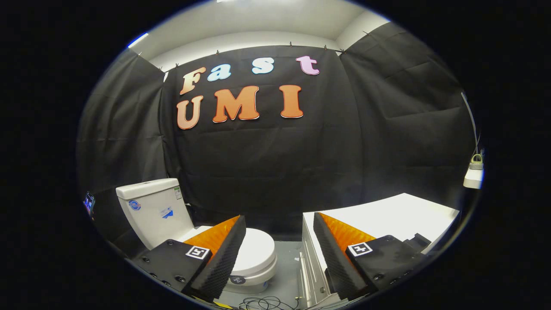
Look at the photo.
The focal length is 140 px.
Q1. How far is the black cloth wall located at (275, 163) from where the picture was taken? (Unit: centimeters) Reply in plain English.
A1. 108.7 centimetres.

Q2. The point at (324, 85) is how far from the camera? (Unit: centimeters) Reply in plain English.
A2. Estimated at 104.5 centimetres.

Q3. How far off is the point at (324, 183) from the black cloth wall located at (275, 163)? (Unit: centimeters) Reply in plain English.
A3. They're about 43.9 centimetres apart.

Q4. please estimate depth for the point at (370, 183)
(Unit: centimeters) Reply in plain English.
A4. Maybe 101.7 centimetres.

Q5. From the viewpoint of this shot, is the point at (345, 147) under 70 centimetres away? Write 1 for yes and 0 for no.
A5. 0

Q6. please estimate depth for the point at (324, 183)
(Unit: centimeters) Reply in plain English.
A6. Estimated at 107.7 centimetres.

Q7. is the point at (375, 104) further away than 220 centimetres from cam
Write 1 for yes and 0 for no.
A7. 0

